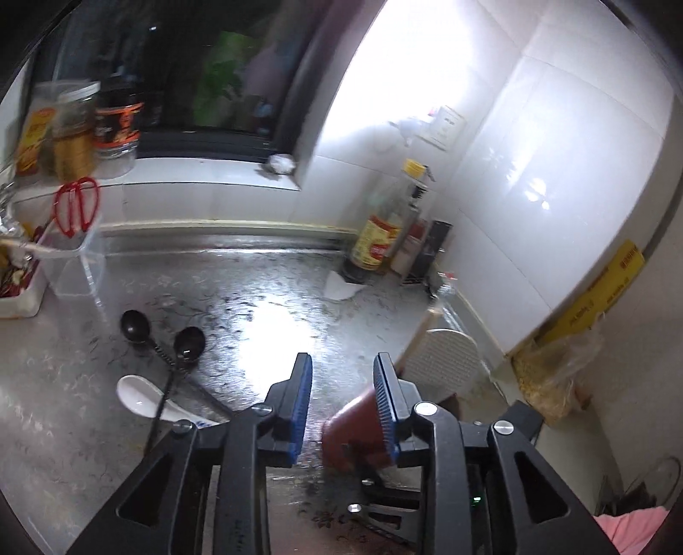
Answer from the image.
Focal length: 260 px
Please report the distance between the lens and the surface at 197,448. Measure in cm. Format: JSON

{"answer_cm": 5.9}

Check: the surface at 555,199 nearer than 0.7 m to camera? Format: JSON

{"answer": true}

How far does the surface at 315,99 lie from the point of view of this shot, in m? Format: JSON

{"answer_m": 0.370}

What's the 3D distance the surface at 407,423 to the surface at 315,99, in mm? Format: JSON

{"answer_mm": 488}

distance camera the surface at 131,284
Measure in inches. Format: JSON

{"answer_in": 11.8}

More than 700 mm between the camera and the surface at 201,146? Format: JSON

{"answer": false}

